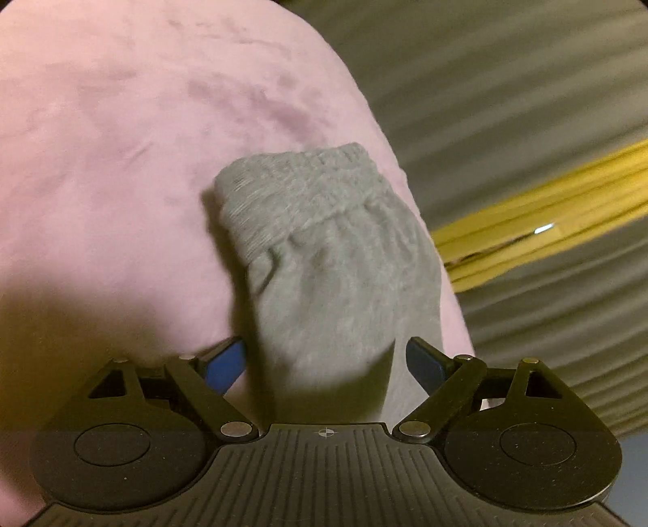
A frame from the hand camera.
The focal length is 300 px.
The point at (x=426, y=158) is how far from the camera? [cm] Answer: I'd estimate 100.2 cm.
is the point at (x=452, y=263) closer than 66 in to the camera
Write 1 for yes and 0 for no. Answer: 1
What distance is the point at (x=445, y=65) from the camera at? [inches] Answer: The depth is 31.8 in.
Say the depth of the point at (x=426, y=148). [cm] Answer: Approximately 98.3 cm.
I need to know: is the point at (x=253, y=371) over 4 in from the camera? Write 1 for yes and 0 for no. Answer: 1
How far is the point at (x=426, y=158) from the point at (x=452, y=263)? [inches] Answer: 16.5 in or so.
